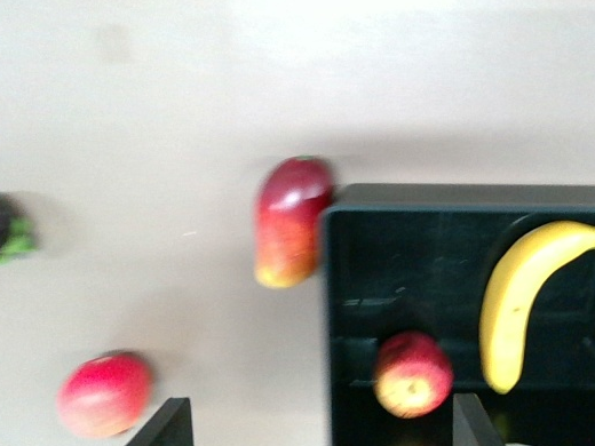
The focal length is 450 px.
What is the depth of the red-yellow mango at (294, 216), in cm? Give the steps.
Physical size ≈ 11.1 cm
Endpoints: (294, 158), (294, 285)
Size in pixels = 285 − 158 = 127 px
Depth = focal length × physical size / size in pixels = 450 × 11.1 / 127 = 39.3 cm
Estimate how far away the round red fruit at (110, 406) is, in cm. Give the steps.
Physical size ≈ 7.9 cm
Endpoints: (92, 359), (121, 432)
Size in pixels = √((121 − 92)² + (432 − 359)²) = 79 px
Depth = focal length × physical size / size in pixels = 450 × 7.9 / 79 = 45.0 cm
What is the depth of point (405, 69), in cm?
36.6
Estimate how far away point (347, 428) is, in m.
0.421
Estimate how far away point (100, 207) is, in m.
0.417
